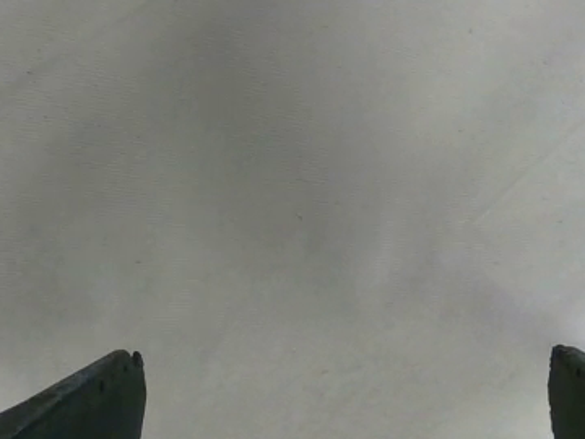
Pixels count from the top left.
The actual distance between the spot at (143,137) and the spot at (246,415) is close to 7.4 cm.
Looking through the camera, the spot at (246,415) is about 17.9 cm away.
A string stretched from the spot at (298,192) to the spot at (450,99) would measure 4.5 cm.
The distance of the spot at (405,335) from the spot at (509,77) is about 7.2 cm.
From the lens, the spot at (509,77) is about 17.7 cm away.
